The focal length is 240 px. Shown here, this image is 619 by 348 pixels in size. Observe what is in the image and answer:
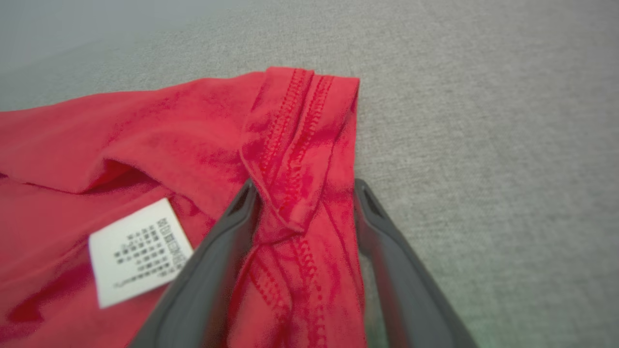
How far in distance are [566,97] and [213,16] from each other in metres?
0.279

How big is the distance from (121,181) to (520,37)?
231 millimetres

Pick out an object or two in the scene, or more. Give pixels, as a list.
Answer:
- label [136,251]

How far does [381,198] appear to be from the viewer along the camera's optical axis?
92mm

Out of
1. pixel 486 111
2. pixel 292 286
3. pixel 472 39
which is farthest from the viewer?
pixel 472 39

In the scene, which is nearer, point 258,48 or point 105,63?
point 258,48

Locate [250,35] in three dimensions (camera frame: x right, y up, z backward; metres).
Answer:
(-0.046, 0.108, -0.185)

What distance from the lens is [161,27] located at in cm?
25.1

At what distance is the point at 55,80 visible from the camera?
22.3 centimetres

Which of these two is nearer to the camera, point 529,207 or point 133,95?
point 529,207

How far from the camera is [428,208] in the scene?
0.087 m

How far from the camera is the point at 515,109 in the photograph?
10.3 cm

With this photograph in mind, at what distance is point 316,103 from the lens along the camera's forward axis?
0.108 m

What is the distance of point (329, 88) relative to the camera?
11.0 cm

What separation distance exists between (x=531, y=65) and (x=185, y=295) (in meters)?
0.180

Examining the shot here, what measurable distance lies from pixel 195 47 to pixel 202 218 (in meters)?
0.160

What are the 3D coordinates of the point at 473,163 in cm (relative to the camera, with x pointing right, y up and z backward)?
(6.6, 0.3, -9.3)

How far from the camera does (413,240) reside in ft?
0.269
